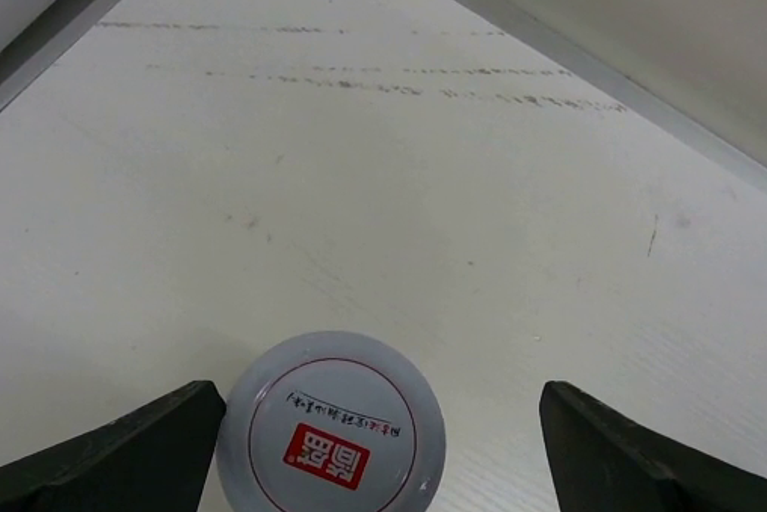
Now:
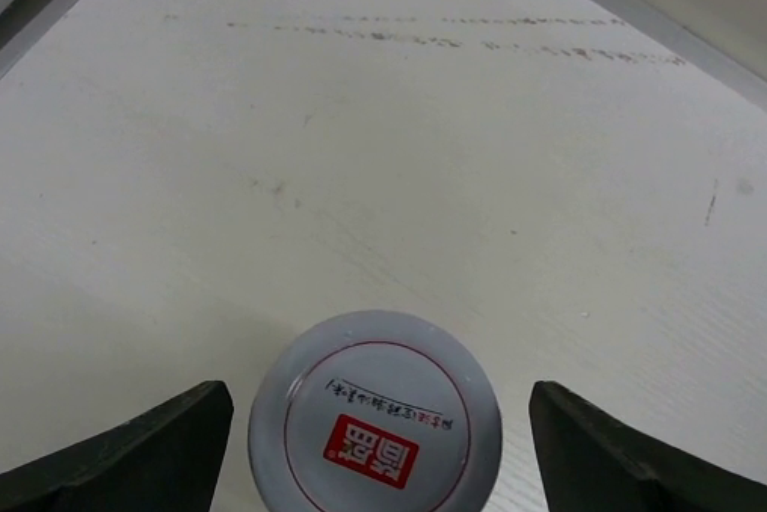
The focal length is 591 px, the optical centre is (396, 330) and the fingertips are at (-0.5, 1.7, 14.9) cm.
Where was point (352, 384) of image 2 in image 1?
[310, 397]
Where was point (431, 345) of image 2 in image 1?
[381, 361]
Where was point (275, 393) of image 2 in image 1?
[240, 404]
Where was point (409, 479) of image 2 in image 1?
[361, 481]
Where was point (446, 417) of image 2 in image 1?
[394, 425]
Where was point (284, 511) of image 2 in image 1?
[246, 509]
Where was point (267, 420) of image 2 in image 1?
[233, 429]
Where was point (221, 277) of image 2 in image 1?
[197, 304]
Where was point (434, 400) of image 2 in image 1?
[384, 411]
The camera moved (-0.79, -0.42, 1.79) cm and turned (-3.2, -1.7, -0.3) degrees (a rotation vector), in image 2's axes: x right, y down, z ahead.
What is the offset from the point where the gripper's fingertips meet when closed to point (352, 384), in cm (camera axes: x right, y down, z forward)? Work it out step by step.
Same point in image 1: (310, 397)
Lens distortion: small
Corrected for the turn = (310, 397) rotated by (3.2, 1.7, 0.3) degrees = (328, 363)
Disparity in x = 328 − 352 = -24 px
Pixels from centre = 328 − 396 = -68 px
Depth = (focal length × move right − pixels from centre × move ahead) ÷ disparity = (591 × (-0.79) − (-68) × 1.79) ÷ (-24) = (-466.89 − (-121.72)) ÷ (-24) = -345.17 ÷ (-24) = 14.4 cm
Right of the camera = (x − centre x) × depth ÷ focal length = (352 − 396) × 14.4 ÷ 591 = -1.1 cm
Down from the camera = (y − centre y) × depth ÷ focal length = (384 − 330) × 14.4 ÷ 591 = 1.3 cm
From the fingertips = (right, down, depth) − fingertips = (-1.1, 1.3, 14.4) − (-0.5, 1.7, 14.9) = (-0.6, -0.4, -0.5) cm
Between the fingers? yes
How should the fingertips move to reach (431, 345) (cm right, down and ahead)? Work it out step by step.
Same point in image 1: (381, 361)
Lens distortion: small
Corrected for the turn = (381, 361) rotated by (3.2, 1.7, 0.3) degrees = (398, 328)
Disparity in x = 398 − 431 = -33 px
Pixels from centre = 398 − 396 = 2 px
Depth = (focal length × move right − pixels from centre × move ahead) ÷ disparity = (591 × (-0.79) − 2 × 1.79) ÷ (-33) = (-466.89 − 3.58) ÷ (-33) = -470.47 ÷ (-33) = 14.3 cm
Right of the camera = (x − centre x) × depth ÷ focal length = (431 − 396) × 14.3 ÷ 591 = 0.8 cm
Down from the camera = (y − centre y) × depth ÷ focal length = (345 − 330) × 14.3 ÷ 591 = 0.4 cm
From the fingertips = (right, down, depth) − fingertips = (0.8, 0.4, 14.3) − (-0.5, 1.7, 14.9) = (1.3, -1.3, -0.6) cm
Between the fingers? maybe
